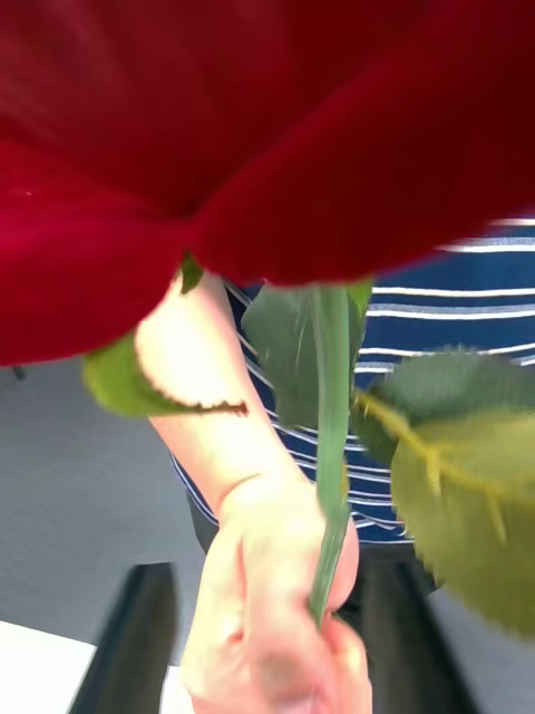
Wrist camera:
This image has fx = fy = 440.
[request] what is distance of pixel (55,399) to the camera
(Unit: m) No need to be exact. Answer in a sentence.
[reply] Its depth is about 1.8 metres.
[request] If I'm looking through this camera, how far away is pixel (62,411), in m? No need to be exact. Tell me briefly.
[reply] Around 1.7 metres.
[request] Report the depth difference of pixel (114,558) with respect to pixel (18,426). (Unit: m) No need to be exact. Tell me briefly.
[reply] About -0.4 metres.
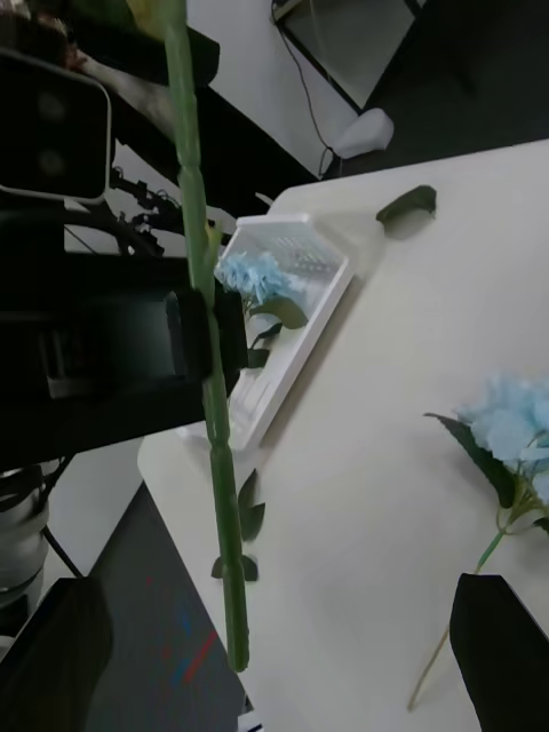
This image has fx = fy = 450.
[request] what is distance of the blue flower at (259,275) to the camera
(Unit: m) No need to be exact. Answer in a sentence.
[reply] Its depth is about 0.7 metres.
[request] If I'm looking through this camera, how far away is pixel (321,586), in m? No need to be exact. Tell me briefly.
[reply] Around 0.5 metres.
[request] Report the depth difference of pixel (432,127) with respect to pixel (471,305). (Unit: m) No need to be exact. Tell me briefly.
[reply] About 1.5 metres.
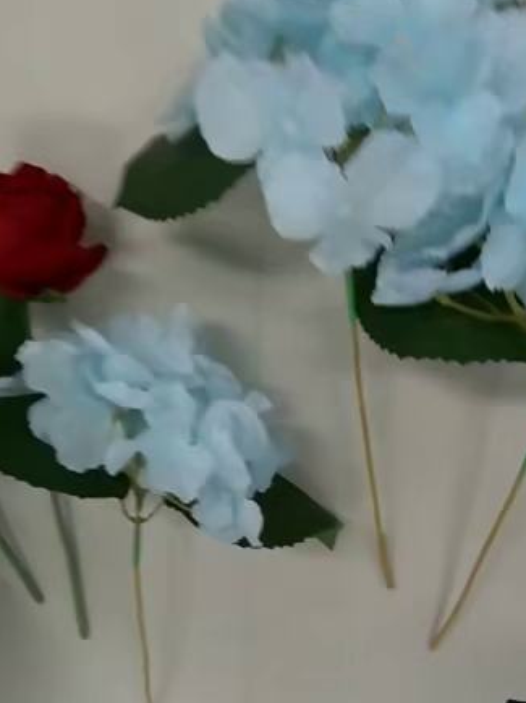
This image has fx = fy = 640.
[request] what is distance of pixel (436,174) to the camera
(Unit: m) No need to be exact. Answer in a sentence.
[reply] Its depth is about 0.2 metres.
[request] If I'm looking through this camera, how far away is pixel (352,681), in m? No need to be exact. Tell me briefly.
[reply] Around 0.4 metres.
